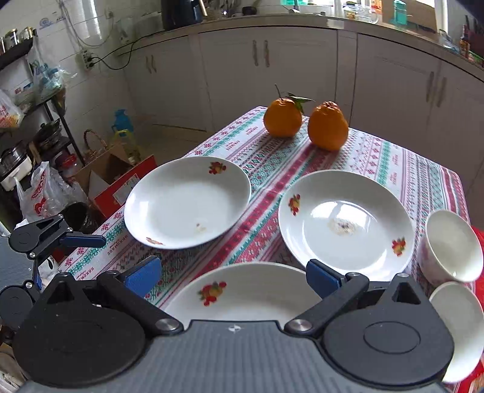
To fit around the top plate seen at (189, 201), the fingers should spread 7.1 inches.
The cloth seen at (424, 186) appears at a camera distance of 12.3 inches.
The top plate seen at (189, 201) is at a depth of 13.3 inches.
